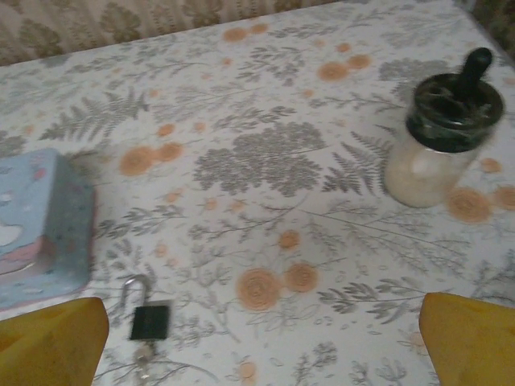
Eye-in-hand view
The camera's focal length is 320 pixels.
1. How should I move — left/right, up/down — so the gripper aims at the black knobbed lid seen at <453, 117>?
Right by 13.8 cm, then up by 2.7 cm
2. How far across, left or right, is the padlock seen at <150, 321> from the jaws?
Left by 9.6 cm
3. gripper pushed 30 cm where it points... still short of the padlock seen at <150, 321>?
No
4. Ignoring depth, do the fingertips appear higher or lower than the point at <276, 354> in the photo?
Higher
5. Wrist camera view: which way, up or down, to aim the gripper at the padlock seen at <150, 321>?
Down
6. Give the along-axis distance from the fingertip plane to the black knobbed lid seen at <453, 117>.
15.3 cm
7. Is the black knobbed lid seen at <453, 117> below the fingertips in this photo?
No
